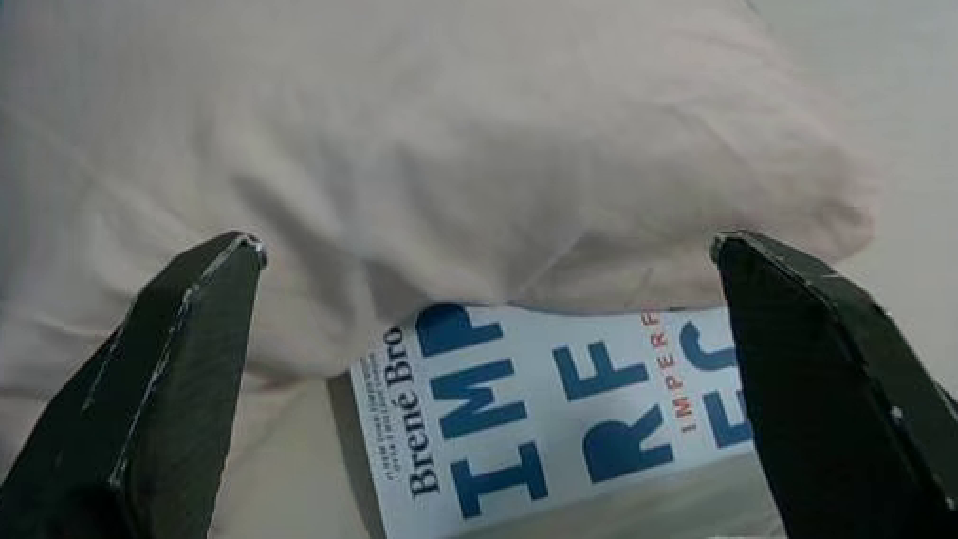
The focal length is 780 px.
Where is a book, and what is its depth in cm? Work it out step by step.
Position in the image: (501, 414)
Endpoints: (529, 312), (575, 502)
Span in the image = √((575 − 529)² + (502 − 312)²) = 195 px
True span ≈ 8.9 cm
Depth = focal length × true span / span in the image = 780 × 8.9 / 195 = 35.6 cm
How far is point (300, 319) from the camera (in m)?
0.299
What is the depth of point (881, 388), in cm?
7.3
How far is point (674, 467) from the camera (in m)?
0.360
